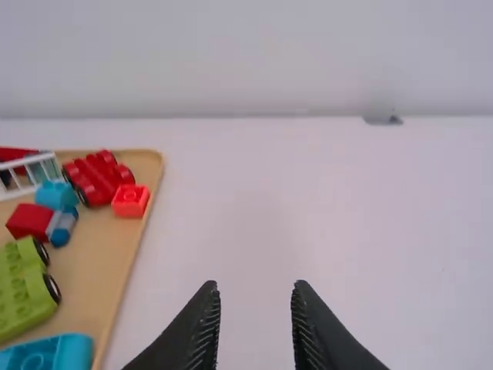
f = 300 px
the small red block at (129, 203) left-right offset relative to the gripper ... left 13.3 cm
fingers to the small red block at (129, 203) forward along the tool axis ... 21.1 cm
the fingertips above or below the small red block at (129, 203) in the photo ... below
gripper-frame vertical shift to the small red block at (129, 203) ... down 8.4 cm
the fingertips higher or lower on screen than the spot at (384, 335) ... higher
